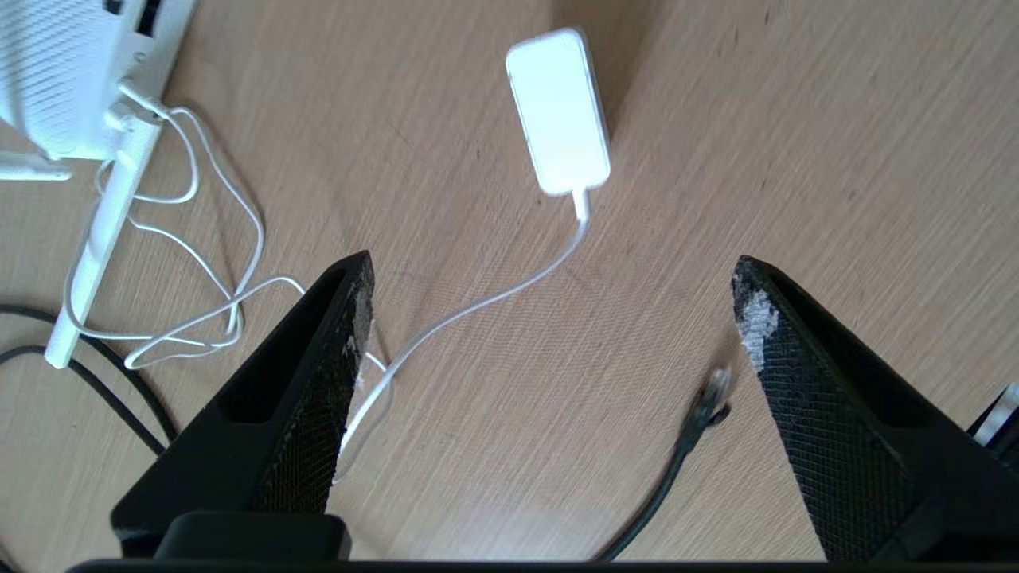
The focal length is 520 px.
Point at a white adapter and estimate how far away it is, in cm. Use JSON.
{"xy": [550, 70], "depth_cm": 19.6}
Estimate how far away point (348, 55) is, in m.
0.278
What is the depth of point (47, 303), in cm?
35.6
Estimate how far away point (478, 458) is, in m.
0.296
